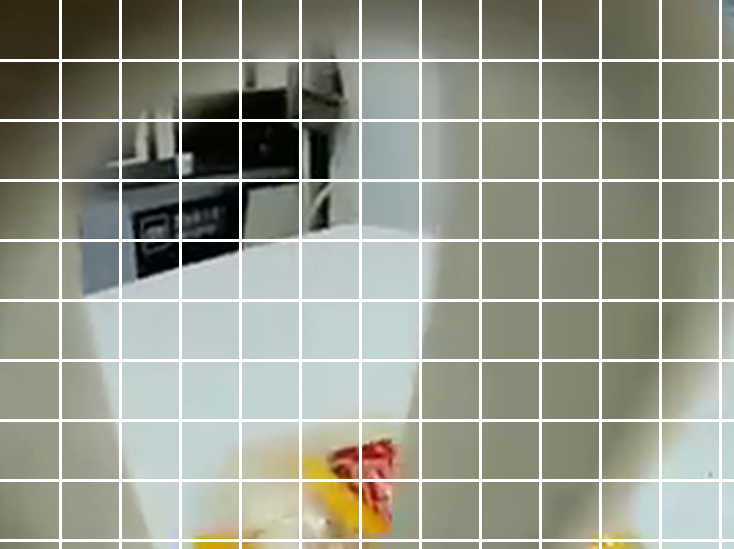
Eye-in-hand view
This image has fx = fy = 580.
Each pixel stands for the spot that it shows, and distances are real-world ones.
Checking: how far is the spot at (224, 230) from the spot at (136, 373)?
189.8 centimetres
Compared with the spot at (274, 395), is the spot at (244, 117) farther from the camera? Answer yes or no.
Yes
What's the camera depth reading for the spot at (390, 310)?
63.2 centimetres
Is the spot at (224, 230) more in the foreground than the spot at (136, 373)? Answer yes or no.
No
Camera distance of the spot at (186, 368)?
46.3 centimetres
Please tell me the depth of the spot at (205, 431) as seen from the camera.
36.4 centimetres
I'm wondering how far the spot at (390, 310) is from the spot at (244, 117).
237.2 centimetres
